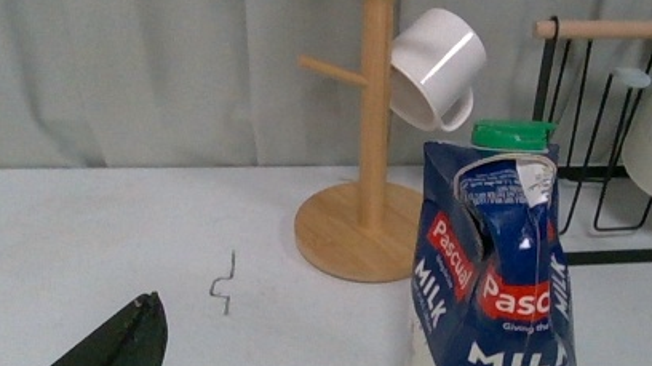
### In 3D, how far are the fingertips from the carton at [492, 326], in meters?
around 0.147 m

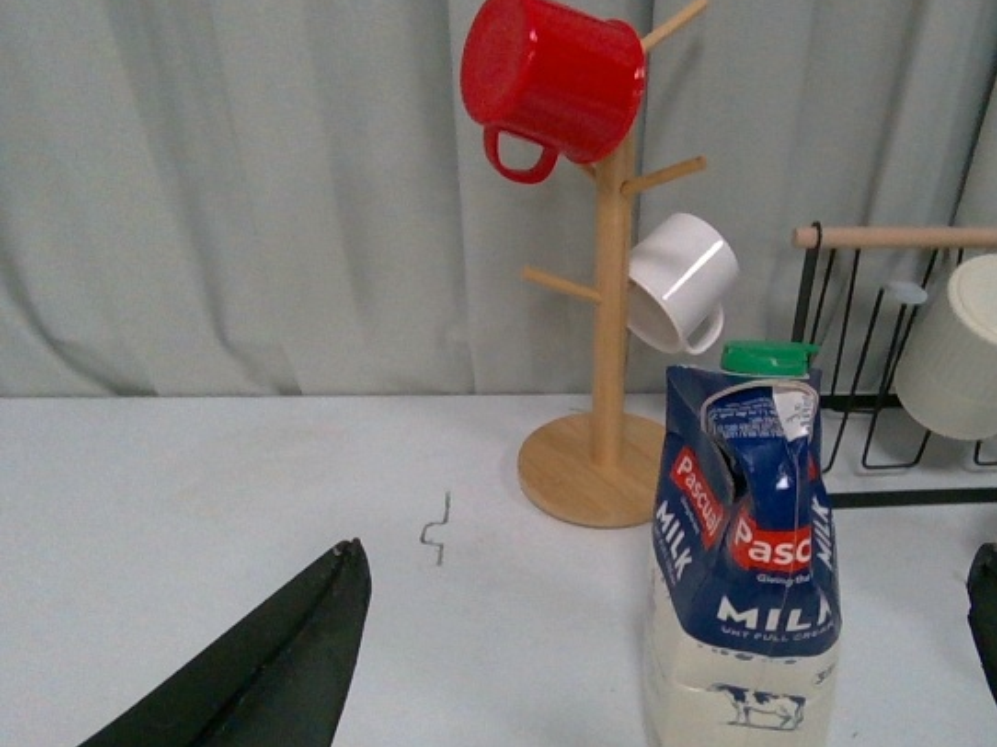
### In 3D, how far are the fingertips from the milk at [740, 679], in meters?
around 0.199 m

